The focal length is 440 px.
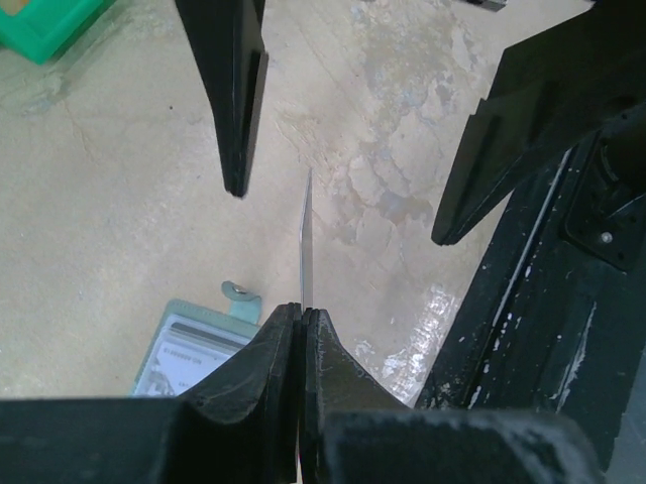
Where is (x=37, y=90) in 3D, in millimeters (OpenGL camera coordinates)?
(-219, 116, -332)

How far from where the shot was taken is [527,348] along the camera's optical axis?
0.34 m

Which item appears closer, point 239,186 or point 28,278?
point 239,186

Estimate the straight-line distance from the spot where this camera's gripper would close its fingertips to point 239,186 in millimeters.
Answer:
53

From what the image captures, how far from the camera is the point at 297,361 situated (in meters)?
0.10

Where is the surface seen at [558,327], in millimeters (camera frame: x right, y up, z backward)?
(189, -69, -346)

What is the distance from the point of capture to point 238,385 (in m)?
0.08

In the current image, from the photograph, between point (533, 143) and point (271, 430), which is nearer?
point (271, 430)

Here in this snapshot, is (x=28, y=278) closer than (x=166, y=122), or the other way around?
(x=28, y=278)

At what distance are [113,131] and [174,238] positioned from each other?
0.324ft

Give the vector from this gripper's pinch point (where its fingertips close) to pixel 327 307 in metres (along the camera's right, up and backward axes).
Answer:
(0.010, -0.023, -0.174)

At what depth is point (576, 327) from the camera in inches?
13.69

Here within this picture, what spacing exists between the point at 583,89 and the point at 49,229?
324mm

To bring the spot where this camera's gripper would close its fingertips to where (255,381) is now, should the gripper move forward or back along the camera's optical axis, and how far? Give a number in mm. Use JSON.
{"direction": "back", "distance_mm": 66}

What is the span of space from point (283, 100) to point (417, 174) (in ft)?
0.43

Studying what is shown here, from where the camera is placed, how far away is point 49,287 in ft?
0.96

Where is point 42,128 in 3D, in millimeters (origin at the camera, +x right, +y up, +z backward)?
(-210, 85, -324)

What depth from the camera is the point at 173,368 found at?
0.905 feet

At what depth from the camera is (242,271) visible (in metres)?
0.32

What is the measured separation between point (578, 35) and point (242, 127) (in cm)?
9.8

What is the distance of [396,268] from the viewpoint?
1.121ft

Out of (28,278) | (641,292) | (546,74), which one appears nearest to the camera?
(546,74)

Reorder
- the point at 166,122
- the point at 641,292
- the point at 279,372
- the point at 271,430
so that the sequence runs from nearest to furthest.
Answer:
the point at 271,430 < the point at 279,372 < the point at 166,122 < the point at 641,292

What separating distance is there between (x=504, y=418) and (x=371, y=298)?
0.986ft

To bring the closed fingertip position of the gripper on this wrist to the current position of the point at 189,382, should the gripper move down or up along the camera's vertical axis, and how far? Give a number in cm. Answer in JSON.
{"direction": "down", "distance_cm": 6.4}

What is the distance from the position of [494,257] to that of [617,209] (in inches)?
4.86

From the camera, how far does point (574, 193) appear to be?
38.4 centimetres
